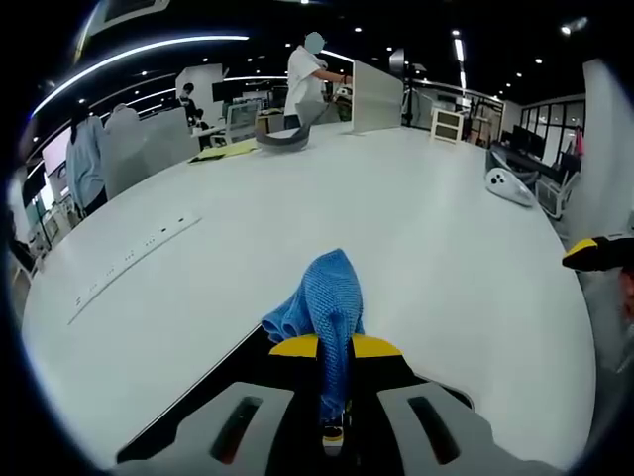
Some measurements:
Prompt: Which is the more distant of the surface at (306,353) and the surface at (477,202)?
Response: The surface at (477,202)

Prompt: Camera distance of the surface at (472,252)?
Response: Approx. 8.1 inches

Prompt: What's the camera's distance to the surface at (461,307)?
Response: Approx. 5.8 inches

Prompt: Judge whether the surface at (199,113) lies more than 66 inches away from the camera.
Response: Yep

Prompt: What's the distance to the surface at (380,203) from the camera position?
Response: Approx. 11.5 inches

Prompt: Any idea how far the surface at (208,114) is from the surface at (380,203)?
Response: Approx. 209.9 inches

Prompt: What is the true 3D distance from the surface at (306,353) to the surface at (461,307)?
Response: Approx. 5.5 inches

